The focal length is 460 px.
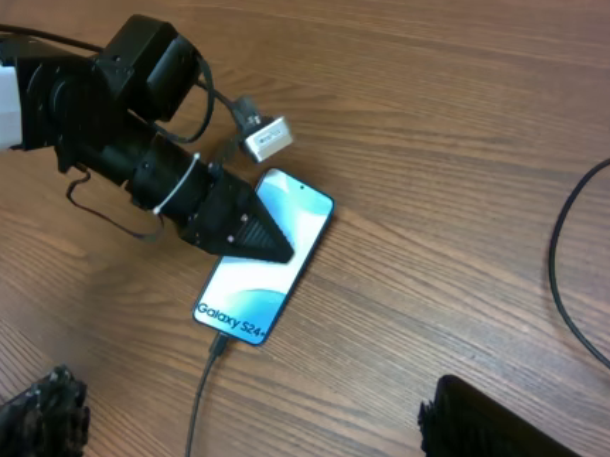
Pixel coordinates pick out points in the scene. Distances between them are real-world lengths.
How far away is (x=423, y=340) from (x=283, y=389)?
0.132 meters

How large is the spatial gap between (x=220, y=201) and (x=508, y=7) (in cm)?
37.5

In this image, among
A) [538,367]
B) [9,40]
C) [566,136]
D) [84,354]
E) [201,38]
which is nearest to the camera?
[9,40]

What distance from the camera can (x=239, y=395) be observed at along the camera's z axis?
0.427m

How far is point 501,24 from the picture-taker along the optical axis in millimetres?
496

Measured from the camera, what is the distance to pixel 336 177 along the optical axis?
1.577 feet

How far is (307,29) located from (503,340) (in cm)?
40.8

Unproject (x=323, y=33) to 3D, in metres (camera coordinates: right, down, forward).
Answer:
(0.021, -0.234, 0.554)

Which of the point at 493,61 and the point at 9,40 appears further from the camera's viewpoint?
the point at 493,61

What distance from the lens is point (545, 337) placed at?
0.384 metres

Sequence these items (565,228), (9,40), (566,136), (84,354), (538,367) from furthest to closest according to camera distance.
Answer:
(84,354), (566,136), (565,228), (538,367), (9,40)

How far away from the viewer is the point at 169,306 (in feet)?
1.564

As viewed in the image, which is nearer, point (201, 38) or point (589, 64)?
point (589, 64)

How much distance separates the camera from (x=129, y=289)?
1.626 feet

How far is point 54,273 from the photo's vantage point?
530 mm

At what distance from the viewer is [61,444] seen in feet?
0.261

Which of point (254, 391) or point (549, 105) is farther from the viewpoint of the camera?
point (549, 105)

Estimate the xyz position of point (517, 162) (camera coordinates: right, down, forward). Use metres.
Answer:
(0.194, -0.061, 0.440)

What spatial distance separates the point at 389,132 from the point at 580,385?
0.277 m

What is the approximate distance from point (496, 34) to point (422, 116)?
0.118 metres

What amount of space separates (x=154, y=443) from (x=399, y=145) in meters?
0.380

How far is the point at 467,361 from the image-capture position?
39.2 cm

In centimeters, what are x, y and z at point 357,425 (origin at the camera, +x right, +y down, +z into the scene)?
(4.3, 16.7, 39.4)
